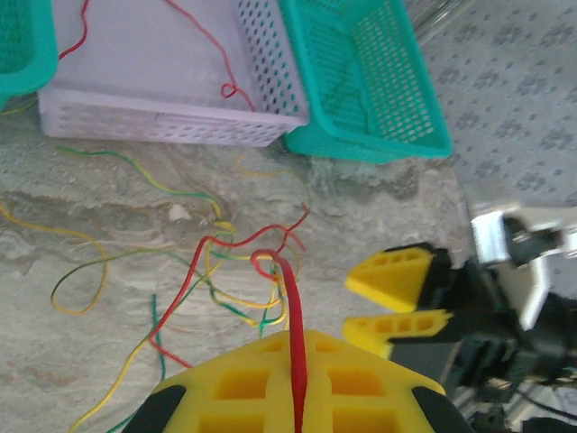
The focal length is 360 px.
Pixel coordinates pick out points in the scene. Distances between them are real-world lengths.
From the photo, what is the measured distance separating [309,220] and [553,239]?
0.30 metres

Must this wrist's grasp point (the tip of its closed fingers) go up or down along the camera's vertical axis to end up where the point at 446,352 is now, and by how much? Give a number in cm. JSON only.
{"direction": "down", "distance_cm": 3.8}

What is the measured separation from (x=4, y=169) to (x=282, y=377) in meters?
0.32

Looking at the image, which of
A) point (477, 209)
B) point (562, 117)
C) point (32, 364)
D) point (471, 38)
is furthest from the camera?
point (471, 38)

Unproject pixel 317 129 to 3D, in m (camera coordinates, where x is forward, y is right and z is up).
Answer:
(0.386, 0.027, 0.095)

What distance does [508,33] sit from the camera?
27.11 inches

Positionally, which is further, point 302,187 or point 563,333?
point 302,187

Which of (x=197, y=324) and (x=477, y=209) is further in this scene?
(x=197, y=324)

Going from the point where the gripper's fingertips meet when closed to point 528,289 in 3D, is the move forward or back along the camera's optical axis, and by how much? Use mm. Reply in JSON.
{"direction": "forward", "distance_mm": 101}

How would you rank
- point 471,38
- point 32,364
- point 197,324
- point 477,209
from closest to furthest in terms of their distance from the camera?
point 477,209 → point 32,364 → point 197,324 → point 471,38

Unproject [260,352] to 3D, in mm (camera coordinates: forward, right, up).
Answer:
(77, -7, -29)

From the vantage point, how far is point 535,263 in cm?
18.4

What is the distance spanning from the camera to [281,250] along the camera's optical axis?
412 millimetres

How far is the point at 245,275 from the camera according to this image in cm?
37.5

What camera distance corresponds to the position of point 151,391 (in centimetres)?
29.1

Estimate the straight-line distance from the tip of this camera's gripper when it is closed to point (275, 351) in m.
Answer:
0.02

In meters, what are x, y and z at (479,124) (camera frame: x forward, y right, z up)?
(0.747, 0.397, 0.196)

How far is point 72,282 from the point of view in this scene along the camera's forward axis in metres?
0.28

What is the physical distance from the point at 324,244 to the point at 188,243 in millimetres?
175

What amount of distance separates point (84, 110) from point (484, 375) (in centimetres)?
32.9

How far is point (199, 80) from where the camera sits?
419 millimetres

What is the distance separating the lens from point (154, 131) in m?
0.33

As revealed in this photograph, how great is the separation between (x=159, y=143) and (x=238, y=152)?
0.09 m

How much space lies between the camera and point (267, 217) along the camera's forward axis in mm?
415

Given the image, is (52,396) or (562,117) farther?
(562,117)

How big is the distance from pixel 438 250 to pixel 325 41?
1.540 feet

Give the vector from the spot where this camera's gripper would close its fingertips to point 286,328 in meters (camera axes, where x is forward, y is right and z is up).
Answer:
(0.288, -0.008, -0.085)
